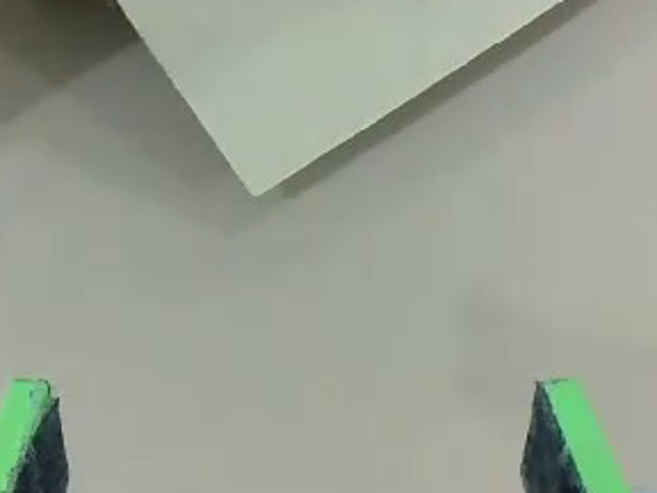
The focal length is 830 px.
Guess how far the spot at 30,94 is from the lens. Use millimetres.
364 mm

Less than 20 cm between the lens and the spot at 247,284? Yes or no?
No

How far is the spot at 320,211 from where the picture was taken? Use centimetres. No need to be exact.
37 cm

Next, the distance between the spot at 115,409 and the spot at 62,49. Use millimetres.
170 mm

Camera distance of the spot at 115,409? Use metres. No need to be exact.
0.37 m

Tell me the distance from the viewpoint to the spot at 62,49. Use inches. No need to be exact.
14 in

